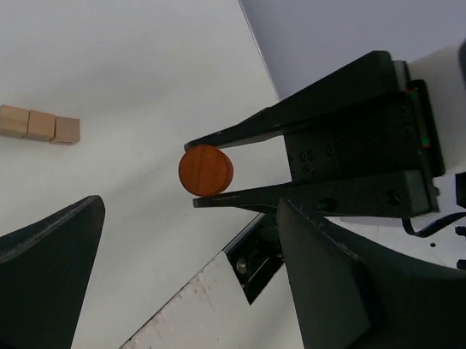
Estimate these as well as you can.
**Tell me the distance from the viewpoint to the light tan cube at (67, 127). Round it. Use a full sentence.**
The camera sees the light tan cube at (67, 127) at a depth of 17in.

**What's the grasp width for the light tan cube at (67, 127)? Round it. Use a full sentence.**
Side to side, the width of the light tan cube at (67, 127) is about 1in.

